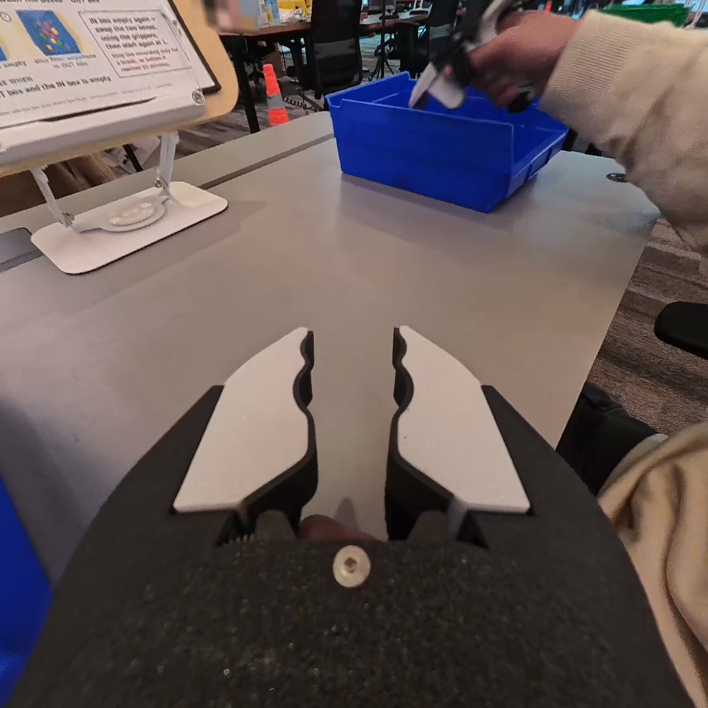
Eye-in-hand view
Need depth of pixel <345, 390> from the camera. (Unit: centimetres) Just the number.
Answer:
24.0
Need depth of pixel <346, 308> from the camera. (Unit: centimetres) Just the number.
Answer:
30.1
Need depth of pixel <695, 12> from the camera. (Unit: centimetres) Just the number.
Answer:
129.0
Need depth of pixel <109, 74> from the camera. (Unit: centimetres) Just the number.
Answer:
30.2
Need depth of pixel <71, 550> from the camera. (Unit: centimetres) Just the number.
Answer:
17.9
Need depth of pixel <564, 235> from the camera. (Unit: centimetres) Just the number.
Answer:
36.6
